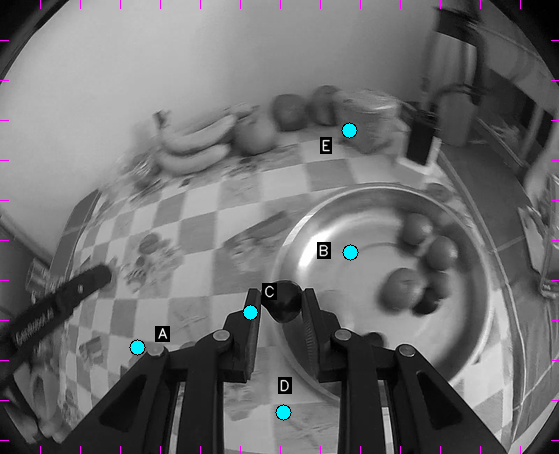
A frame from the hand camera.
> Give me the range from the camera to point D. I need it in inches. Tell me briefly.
About 6.2 inches.
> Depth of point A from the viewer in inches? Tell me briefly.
The camera is 8.7 inches from point A.
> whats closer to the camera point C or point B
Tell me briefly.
The nearer one is point C.
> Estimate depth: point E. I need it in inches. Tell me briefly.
11.3 inches.
